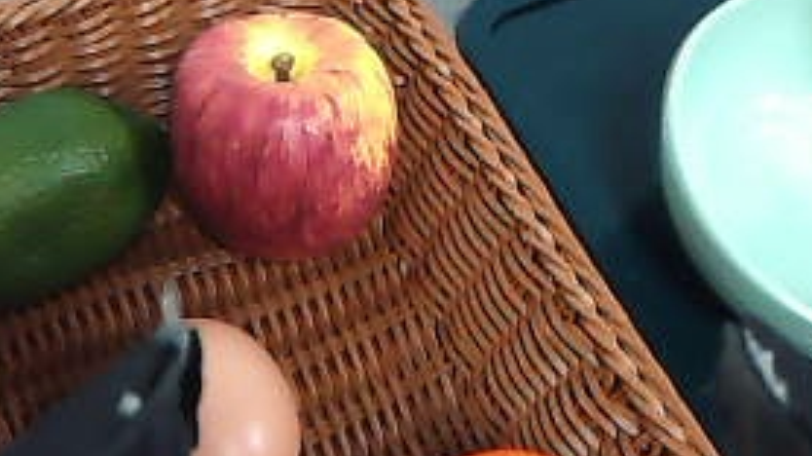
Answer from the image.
Operator: Suppose the planner mirrors the frame horizontally. Which side, right or left, holds the apple near (281, 118)?
Robot: right
Operator: Is the apple near (281, 118) lost if only the right half of the frame is kept?
Robot: yes
